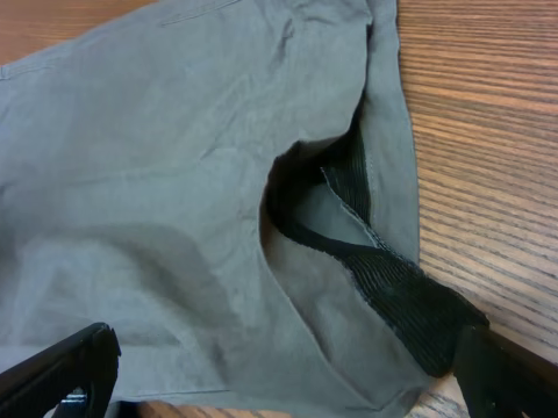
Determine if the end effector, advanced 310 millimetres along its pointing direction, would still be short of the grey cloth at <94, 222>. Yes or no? No
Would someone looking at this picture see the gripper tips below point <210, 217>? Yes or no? Yes.
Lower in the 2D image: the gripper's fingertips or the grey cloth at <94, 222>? In the 2D image, the gripper's fingertips appear lower than the grey cloth at <94, 222>.
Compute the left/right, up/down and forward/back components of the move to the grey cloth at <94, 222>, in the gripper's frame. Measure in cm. Go 13.5 centimetres left, 4.7 centimetres down and 16.2 centimetres forward.
